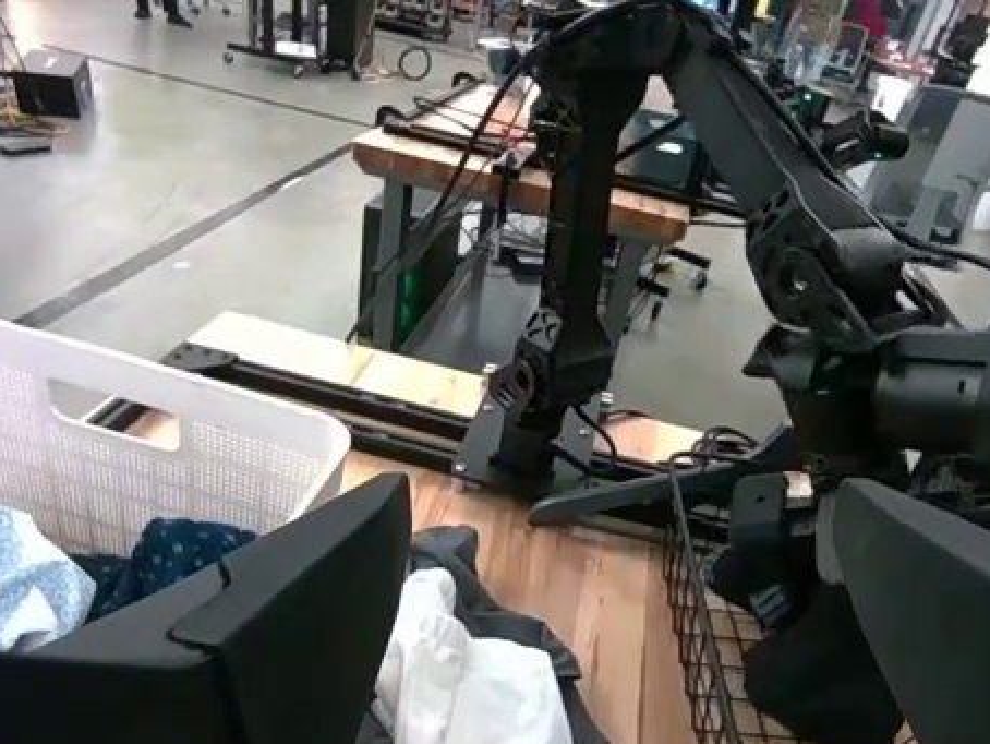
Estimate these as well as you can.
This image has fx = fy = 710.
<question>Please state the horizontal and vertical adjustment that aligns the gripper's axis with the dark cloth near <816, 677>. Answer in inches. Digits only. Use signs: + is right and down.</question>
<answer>[+6.5, +11.5]</answer>
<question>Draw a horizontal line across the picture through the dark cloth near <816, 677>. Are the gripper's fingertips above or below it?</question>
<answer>above</answer>
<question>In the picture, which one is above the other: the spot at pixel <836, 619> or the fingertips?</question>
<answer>the fingertips</answer>
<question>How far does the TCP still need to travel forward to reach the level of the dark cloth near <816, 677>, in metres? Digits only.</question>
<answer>0.295</answer>
